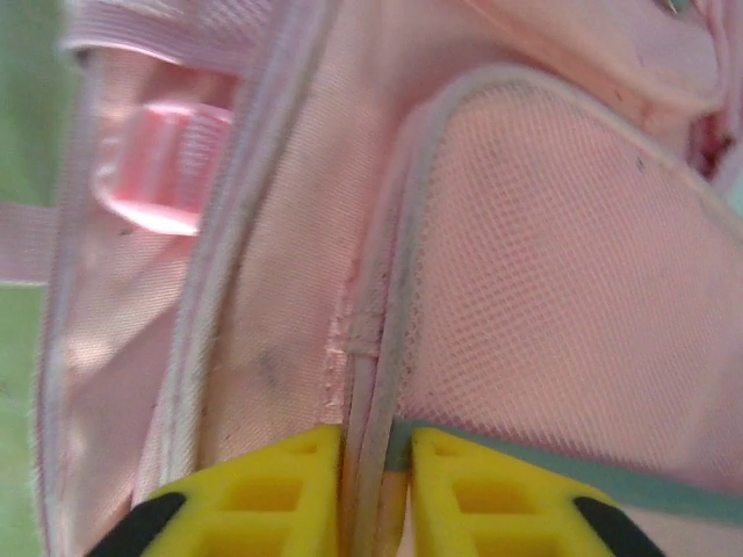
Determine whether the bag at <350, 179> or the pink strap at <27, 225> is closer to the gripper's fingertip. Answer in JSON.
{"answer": "bag"}
